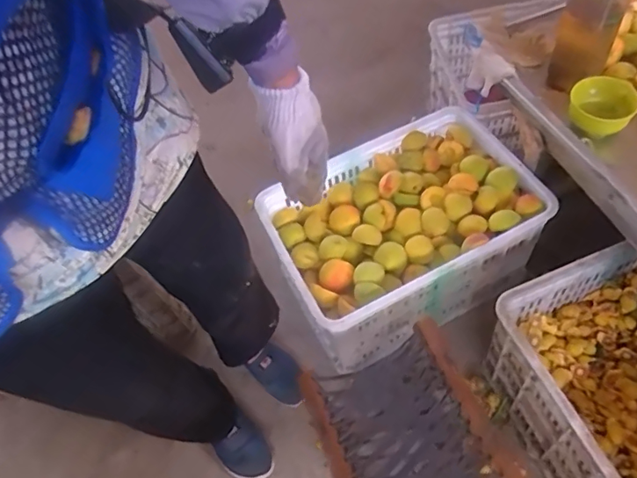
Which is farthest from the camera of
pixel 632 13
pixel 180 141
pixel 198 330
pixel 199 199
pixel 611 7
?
pixel 198 330

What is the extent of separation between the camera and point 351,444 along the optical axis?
2.433 feet

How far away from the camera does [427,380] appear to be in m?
0.800

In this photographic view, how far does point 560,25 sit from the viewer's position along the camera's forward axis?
950 millimetres

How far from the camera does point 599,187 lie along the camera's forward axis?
30.78 inches

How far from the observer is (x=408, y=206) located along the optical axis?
1.013 meters

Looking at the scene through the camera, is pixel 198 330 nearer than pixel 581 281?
No

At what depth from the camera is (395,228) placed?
3.291 ft

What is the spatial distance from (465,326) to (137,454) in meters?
0.739

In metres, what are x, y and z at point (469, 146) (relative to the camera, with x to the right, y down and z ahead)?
(0.331, -0.203, 1.064)

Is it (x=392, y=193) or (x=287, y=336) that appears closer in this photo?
(x=392, y=193)

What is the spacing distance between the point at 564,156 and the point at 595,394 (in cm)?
43.3

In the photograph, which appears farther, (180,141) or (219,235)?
(219,235)

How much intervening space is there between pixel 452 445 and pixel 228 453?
1.536 feet

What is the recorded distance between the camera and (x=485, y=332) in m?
1.056

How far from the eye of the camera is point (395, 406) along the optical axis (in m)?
0.792

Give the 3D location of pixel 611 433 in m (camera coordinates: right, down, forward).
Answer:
(0.516, 0.343, 0.842)

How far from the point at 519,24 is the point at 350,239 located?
0.563 metres

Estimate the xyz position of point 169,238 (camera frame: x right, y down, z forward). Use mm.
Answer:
(-186, -1, 632)

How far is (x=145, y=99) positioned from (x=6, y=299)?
22.9 cm

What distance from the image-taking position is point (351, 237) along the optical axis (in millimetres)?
1015

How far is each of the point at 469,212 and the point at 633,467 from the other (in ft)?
1.745

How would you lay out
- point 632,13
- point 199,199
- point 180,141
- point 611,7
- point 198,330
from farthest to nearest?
1. point 198,330
2. point 632,13
3. point 611,7
4. point 199,199
5. point 180,141
